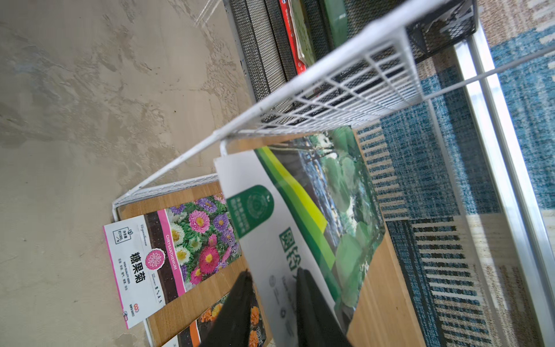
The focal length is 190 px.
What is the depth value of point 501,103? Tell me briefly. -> From the viewpoint of this photo, point 501,103 is 246mm away.
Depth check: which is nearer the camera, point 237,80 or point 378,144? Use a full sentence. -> Point 237,80 and point 378,144 differ in depth, and the closer of them is point 378,144.
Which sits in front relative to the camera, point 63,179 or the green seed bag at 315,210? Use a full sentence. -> Weighing point 63,179 against the green seed bag at 315,210 for camera distance, the nearer is the green seed bag at 315,210.
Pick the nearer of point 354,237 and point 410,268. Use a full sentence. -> Out of point 354,237 and point 410,268, closest to the camera is point 354,237.
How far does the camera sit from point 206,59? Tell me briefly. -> The camera sees point 206,59 at a depth of 420mm.
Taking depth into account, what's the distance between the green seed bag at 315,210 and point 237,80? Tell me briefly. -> Straight-line distance, the green seed bag at 315,210 to point 237,80: 444mm.
